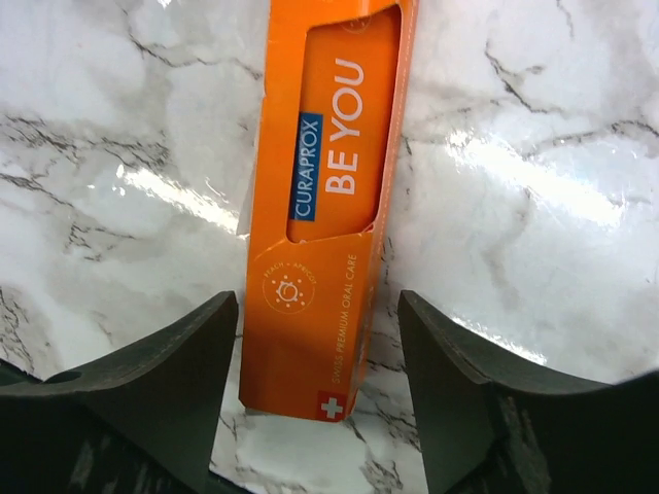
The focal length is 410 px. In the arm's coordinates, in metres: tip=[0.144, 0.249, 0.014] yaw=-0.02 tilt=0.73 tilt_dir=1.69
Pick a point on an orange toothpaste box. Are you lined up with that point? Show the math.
Orange toothpaste box: pixel (337, 62)
Spot straight below the gripper: (315, 302)
Gap right in the image ~ 0.011 m
Gap up in the image ~ 0.076 m
Image right, in the arm's axes = (cos(yaw), sin(yaw)) = (cos(-0.02), sin(-0.02)) = (1.000, -0.020)
Image up, in the arm's axes = (-sin(yaw), cos(yaw)) = (0.020, 1.000)
Move = gap right * image right + gap up * image up = 0.011 * (1.000, -0.020) + 0.076 * (0.020, 1.000) = (0.013, 0.076) m
Target = tip + move = (0.144, 0.249) + (0.013, 0.076) = (0.157, 0.325) m
Distance to move = sqrt(0.013**2 + 0.076**2) = 0.077 m
Lined up (within 0.02 m)? 0.077 >= 0.02, so no
